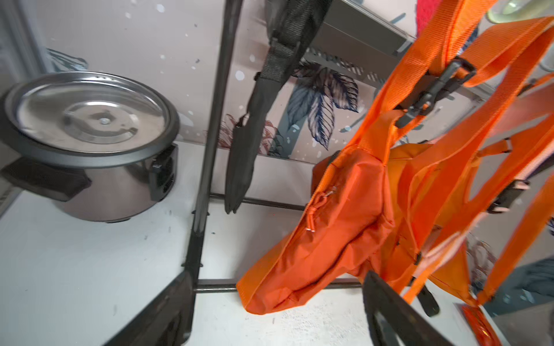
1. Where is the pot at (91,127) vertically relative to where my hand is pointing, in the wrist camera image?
up 1.1 cm
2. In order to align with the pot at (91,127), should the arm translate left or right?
left
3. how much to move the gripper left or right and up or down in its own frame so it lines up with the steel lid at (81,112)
left 29.3 cm / up 2.8 cm
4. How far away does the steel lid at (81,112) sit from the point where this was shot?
29.4 cm
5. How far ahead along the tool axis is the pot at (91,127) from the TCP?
21.4 cm
